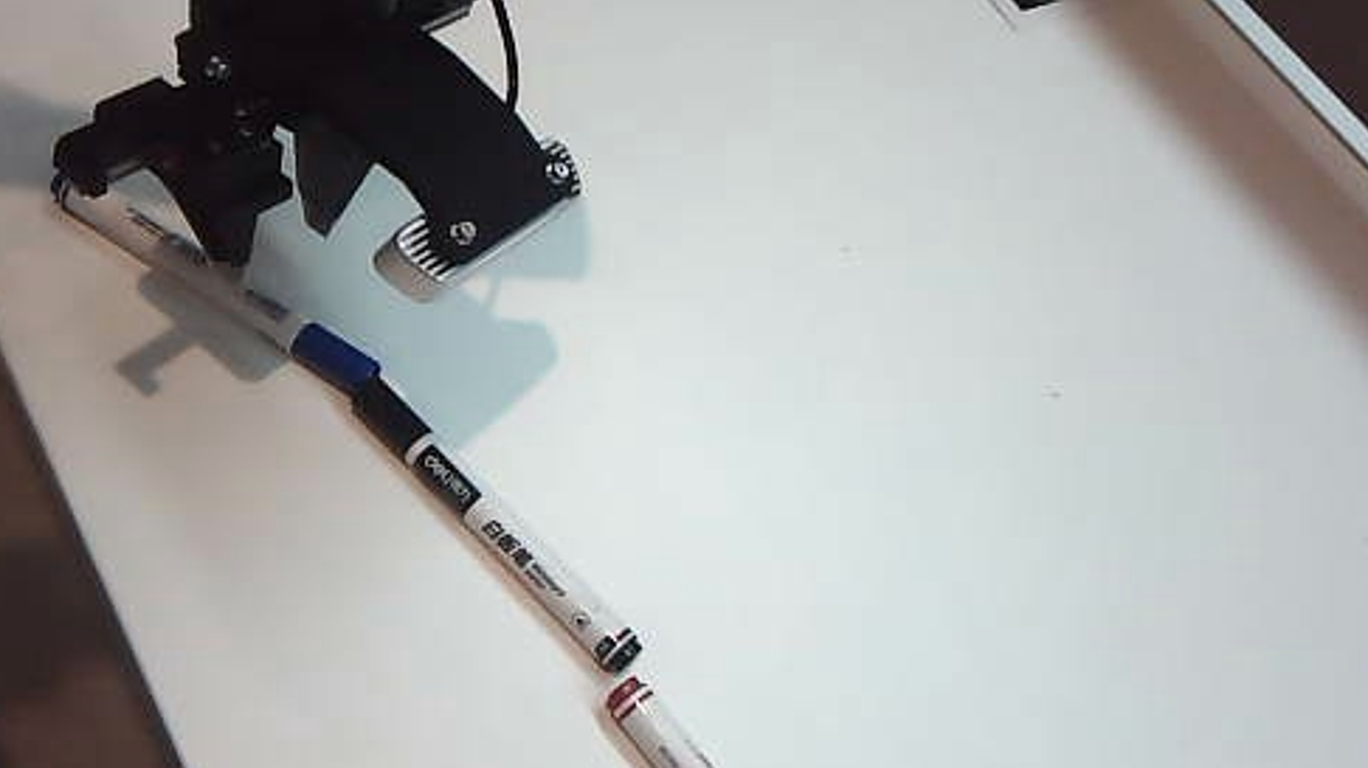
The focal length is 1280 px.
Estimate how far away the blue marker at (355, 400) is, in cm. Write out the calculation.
True size ≈ 26.7 cm
Opposite edges: (127, 206), (641, 644)
Size in the image = √((641 − 127)² + (644 − 206)²) = 675 px
Depth = focal length × true size ÷ size in the image = 1280 × 26.7 ÷ 675 = 50.6 cm
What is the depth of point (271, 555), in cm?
45.3
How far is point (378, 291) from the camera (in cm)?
52.3
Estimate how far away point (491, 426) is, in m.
0.505
